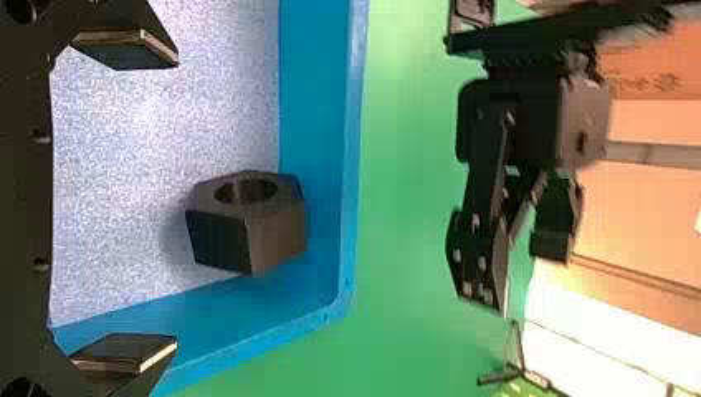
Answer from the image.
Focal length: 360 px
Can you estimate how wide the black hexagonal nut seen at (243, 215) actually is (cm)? It measures about 9.4 cm.
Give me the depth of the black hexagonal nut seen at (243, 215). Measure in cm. About 26.1 cm from the camera.
